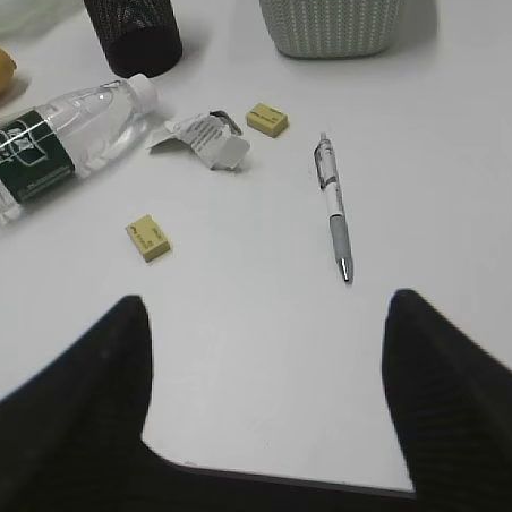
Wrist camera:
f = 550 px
The length of the eraser is about 0.034 m.
For the eraser, the width is 0.022 m.
The z-distance from the camera to the eraser is 0.418 m.
